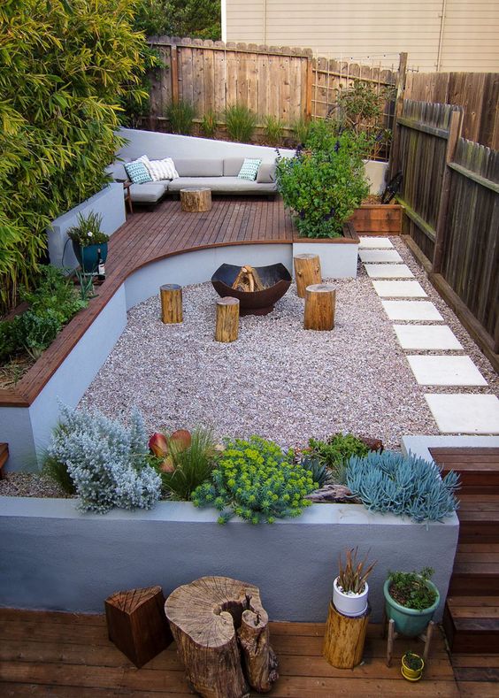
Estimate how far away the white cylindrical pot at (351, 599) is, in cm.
271.2
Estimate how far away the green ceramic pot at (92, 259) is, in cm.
585.2
